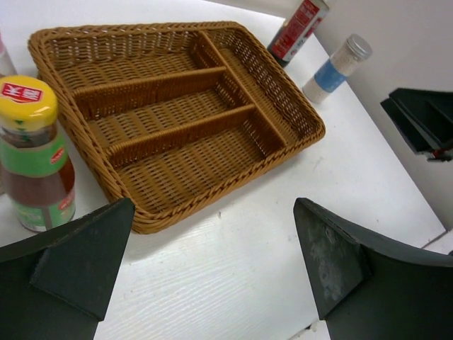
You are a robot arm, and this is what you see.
Tell me how far into the scene the yellow-capped bottle sits, measured from the camera. -> 19.5 cm.
How deep is the basket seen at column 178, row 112 relative to the fingertips, in the gripper's pointing direction? -> 27.3 cm.
lateral offset of the yellow-capped bottle from the gripper fingers? -> Left by 12.6 cm.
Quick one: lateral offset from the jaws to the basket? -> Left by 6.3 cm.
